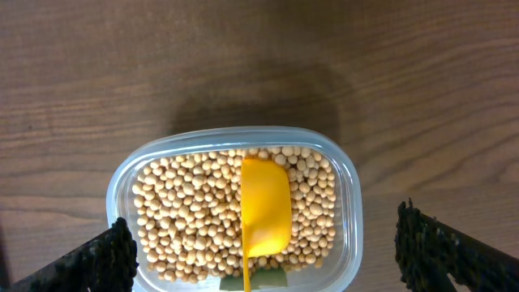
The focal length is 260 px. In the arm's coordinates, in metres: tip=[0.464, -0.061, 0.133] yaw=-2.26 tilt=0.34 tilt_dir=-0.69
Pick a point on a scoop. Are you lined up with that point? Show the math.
Scoop: at (265, 189)
Spot straight below the gripper: (257, 191)
Gap right in the image ≈ 0.005 m
Gap up in the image ≈ 0.000 m
Image right, in the arm's axes = (cos(yaw), sin(yaw)) = (cos(-2.26), sin(-2.26)) = (-0.636, -0.772)
Image up, in the arm's axes = (-sin(yaw), cos(yaw)) = (0.772, -0.636)
Move = gap right × image right + gap up × image up = 0.005 × (-0.636, -0.772) + 0.000 × (0.772, -0.636) = (-0.003, -0.004) m
New position = tip + move = (0.464, -0.061) + (-0.003, -0.004) = (0.461, -0.065) m
Length of the move = √((-0.003)² + (-0.004)²) = 0.005 m
Lined up (within 0.02 m)? 0.005 < 0.02, so yes
